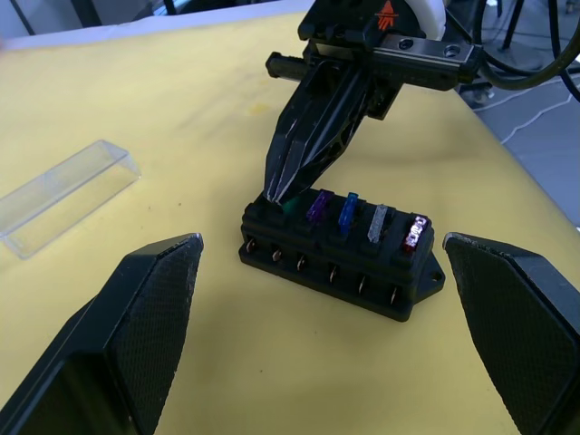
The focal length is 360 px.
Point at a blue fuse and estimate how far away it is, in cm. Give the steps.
Location: (347, 213)
Endpoints: (342, 233), (352, 193)
Size in the image = sqrt((352 - 342)^2 + (233 - 193)^2) = 41 px
True size: about 1.9 cm
Depth = focal length * true size / size in the image = 360 * 1.9 / 41 = 16.7 cm
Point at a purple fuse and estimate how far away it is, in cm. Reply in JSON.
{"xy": [314, 215], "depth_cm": 16.4}
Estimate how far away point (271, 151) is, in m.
0.160
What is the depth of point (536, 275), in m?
0.070
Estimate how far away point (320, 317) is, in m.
0.167
